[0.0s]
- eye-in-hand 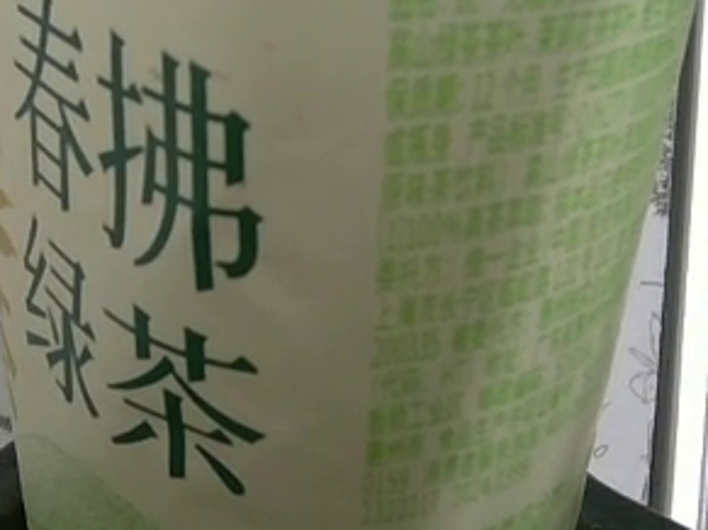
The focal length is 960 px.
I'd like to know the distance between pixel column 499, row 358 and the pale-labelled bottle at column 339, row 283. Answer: 1.3 cm
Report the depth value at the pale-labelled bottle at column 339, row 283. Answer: 5.8 cm
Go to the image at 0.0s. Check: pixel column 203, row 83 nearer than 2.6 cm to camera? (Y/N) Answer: N
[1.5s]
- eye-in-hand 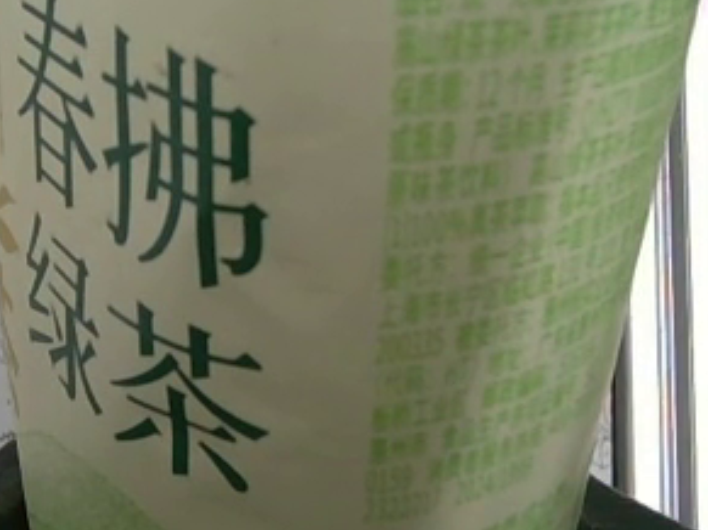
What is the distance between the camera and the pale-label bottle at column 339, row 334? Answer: 5.8 cm
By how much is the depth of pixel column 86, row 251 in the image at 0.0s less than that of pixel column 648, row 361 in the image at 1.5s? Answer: 23.7 cm
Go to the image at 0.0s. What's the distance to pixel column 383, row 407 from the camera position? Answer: 6.2 cm
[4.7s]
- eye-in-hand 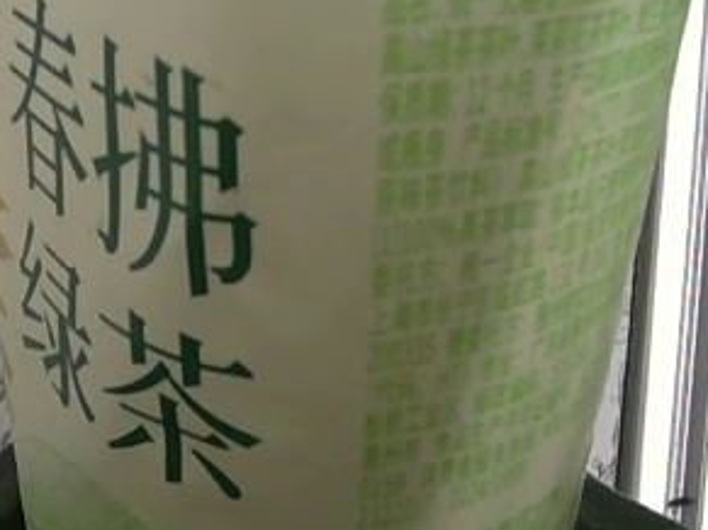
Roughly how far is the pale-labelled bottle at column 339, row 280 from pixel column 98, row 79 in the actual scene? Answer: 2.0 cm
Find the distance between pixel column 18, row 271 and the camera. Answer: 7.1 cm
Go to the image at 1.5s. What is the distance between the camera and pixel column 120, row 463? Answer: 6.9 cm
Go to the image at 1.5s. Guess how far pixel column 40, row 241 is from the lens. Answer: 6.8 cm
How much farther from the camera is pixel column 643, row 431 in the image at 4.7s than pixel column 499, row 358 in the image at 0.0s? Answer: 21.8 cm
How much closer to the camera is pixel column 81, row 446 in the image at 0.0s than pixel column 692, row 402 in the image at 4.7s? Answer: 20.8 cm
